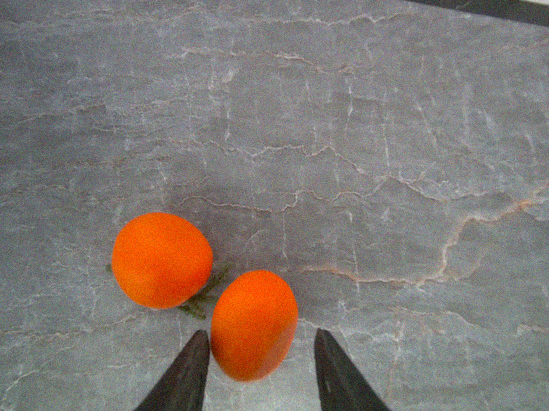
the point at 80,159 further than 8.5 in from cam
no
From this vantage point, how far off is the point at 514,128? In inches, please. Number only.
6
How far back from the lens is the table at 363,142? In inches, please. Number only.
6
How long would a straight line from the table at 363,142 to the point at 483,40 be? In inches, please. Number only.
4
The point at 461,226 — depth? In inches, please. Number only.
6
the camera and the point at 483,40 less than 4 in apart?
no
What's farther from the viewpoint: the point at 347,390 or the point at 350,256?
point at 350,256
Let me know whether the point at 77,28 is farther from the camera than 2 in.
yes
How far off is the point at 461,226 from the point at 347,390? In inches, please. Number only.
5
